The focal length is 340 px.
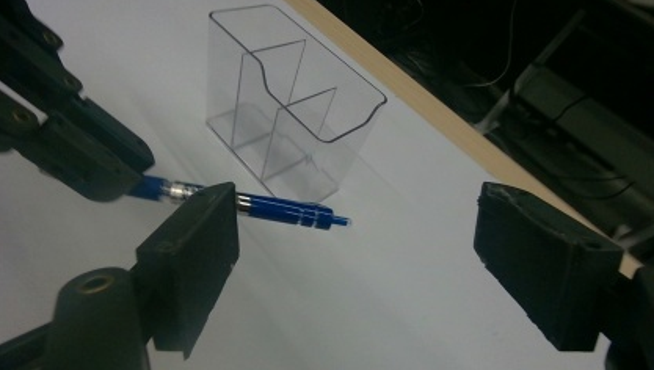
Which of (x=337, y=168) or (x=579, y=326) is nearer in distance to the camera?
(x=579, y=326)

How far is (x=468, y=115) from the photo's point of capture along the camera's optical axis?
1.654 metres

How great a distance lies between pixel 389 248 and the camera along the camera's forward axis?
0.283 m

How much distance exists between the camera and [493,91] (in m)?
1.614

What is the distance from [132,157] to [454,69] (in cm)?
178.1

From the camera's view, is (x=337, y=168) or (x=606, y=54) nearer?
(x=337, y=168)

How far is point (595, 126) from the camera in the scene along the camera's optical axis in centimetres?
127.7

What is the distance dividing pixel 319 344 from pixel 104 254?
148 mm

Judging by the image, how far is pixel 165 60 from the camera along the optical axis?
346 mm

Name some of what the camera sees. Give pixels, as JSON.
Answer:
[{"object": "organizer", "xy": [292, 96]}]

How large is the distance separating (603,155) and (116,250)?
1.622 m

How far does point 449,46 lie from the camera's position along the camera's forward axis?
1699 millimetres

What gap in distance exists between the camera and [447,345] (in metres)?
0.245

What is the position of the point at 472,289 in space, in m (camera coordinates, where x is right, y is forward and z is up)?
(0.121, 0.282, -0.086)

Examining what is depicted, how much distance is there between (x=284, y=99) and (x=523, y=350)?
27.8 centimetres

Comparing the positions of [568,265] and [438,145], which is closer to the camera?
[568,265]

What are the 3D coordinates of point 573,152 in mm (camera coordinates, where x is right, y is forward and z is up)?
(1284, 1770, 168)

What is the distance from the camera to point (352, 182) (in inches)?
12.49
